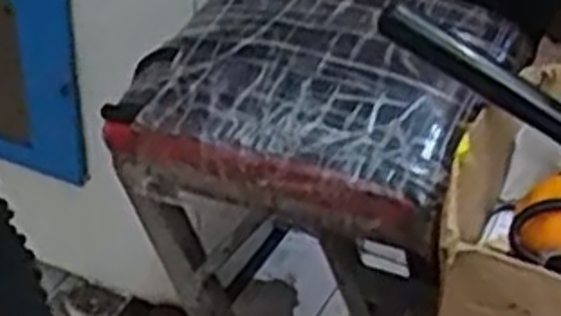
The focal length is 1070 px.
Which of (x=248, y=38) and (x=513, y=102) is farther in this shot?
(x=248, y=38)

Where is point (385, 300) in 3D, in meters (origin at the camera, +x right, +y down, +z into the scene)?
(0.120, 0.164, 1.226)

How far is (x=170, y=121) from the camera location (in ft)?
2.813

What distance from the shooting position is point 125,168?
905 millimetres

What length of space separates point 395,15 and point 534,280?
20.5 cm

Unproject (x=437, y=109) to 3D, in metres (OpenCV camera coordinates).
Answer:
(0.125, -0.039, 0.859)

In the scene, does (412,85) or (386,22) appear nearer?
(386,22)

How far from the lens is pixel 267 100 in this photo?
0.870 meters

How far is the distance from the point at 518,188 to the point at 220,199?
11.66 inches

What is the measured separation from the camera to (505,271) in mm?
527

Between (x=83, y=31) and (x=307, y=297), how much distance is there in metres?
0.570

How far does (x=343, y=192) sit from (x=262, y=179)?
6.9 cm

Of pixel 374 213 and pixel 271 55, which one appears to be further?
pixel 271 55

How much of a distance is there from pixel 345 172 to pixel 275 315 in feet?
2.875

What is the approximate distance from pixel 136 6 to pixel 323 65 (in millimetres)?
400

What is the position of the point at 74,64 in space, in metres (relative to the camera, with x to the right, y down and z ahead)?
(-0.255, -0.116, 1.339)

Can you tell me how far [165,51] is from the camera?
3.125ft

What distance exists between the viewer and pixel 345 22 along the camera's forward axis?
964 mm

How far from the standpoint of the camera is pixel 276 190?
85.5 centimetres

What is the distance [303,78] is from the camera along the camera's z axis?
2.866ft

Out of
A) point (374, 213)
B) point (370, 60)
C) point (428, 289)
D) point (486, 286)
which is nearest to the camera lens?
point (486, 286)

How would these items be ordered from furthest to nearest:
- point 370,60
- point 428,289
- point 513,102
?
point 428,289, point 370,60, point 513,102

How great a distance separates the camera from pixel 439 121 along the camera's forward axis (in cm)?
85.2
